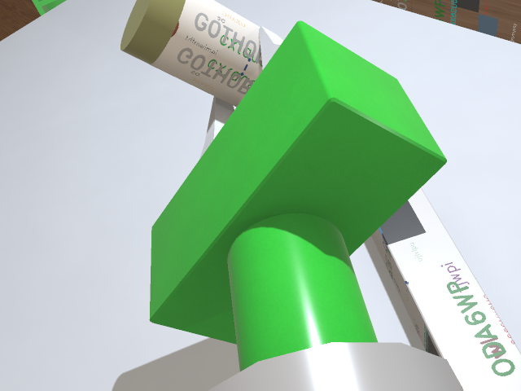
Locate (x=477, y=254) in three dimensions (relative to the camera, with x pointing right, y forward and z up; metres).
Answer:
(0.166, 0.419, -0.045)

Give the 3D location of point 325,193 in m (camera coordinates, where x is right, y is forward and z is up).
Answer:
(0.021, 0.180, 0.001)

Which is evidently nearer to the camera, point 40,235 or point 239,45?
point 239,45

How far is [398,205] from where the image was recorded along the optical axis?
0.619 ft

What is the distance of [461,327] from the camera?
34.4 cm

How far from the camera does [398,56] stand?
0.593m

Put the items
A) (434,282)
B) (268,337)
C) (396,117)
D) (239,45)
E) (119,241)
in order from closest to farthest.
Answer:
(268,337) → (396,117) → (239,45) → (434,282) → (119,241)

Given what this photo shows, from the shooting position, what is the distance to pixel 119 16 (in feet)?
2.587

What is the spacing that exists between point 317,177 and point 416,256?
0.764ft

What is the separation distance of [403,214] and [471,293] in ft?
0.257

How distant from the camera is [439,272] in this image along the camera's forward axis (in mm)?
372

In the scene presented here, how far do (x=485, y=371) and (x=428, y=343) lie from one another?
44 millimetres

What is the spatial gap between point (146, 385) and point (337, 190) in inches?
11.49

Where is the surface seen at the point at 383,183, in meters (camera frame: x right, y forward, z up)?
(0.040, 0.181, 0.004)

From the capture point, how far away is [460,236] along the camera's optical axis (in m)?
0.432

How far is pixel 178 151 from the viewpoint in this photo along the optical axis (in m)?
0.571

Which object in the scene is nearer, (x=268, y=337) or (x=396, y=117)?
(x=268, y=337)

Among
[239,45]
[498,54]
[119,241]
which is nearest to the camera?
[239,45]

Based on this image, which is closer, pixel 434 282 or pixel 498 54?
pixel 434 282

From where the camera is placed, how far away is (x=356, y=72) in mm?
189

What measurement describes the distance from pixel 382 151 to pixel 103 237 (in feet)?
1.295

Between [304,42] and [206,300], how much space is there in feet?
0.333

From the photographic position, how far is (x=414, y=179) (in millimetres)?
181
